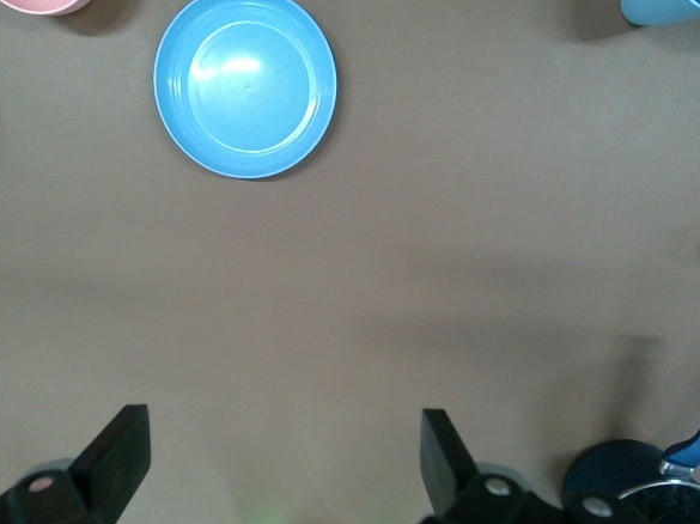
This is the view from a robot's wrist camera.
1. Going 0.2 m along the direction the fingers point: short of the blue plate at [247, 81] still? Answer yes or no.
Yes
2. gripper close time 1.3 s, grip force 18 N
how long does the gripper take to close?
The gripper takes 1.3 s to close.
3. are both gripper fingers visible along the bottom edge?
Yes, both are
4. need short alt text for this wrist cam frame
Tabletop with dishes, seen above a black gripper
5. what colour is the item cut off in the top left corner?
Pink
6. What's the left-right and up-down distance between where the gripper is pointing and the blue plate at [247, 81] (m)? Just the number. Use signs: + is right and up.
-0.067, +0.206
